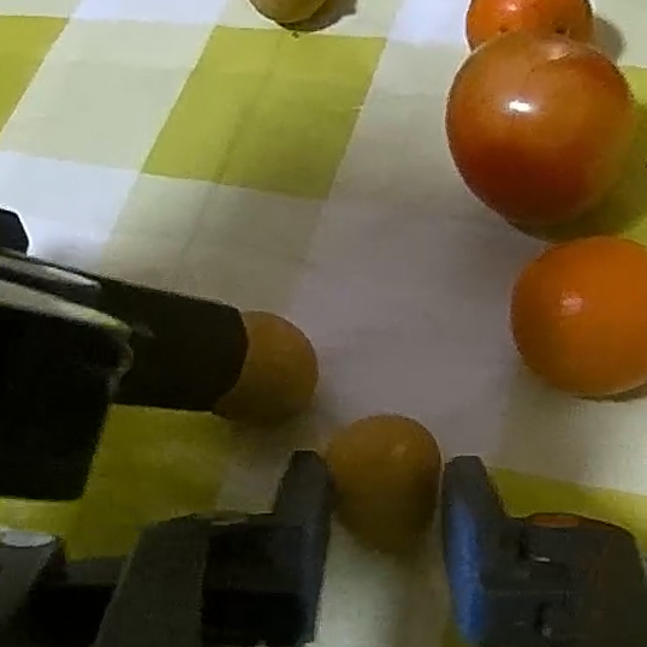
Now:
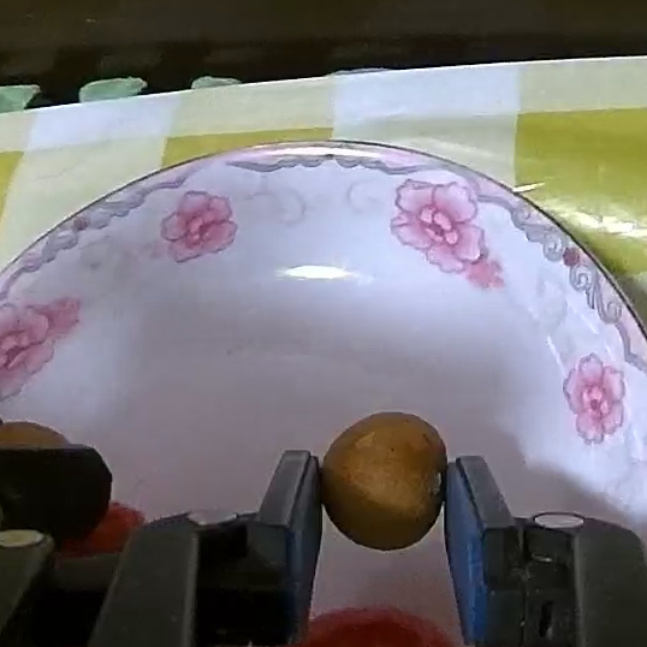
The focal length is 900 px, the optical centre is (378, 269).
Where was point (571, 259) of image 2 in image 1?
out of view
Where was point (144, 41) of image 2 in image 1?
out of view
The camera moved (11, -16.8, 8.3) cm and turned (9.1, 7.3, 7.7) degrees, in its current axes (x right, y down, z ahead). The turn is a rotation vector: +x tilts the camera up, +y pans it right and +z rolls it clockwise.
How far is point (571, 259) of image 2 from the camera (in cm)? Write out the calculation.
In image 1: out of view, so can't triangulate
Estimated depth: about 19.3 cm
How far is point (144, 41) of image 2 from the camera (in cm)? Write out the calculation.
In image 1: out of view, so can't triangulate
Estimated depth: about 29.3 cm
